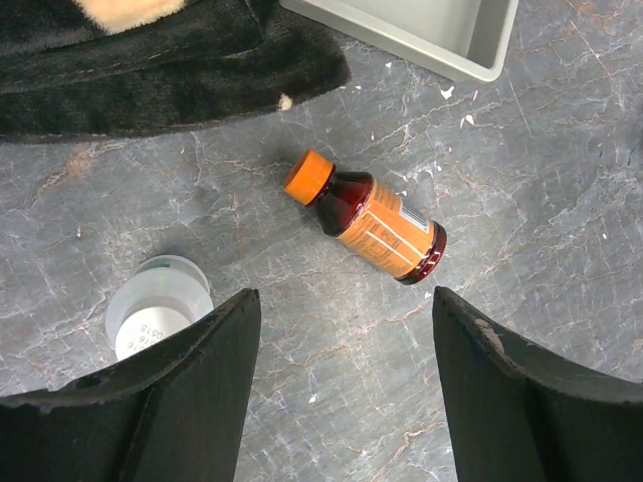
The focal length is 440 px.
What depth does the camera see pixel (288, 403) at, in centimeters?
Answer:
28.7 cm
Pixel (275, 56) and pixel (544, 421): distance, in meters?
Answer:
0.241 m
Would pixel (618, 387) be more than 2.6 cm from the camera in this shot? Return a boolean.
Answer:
true
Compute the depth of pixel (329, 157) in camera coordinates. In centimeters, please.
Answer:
27.8 cm
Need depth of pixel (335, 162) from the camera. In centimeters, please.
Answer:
27.9 cm
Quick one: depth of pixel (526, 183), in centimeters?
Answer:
31.8 cm
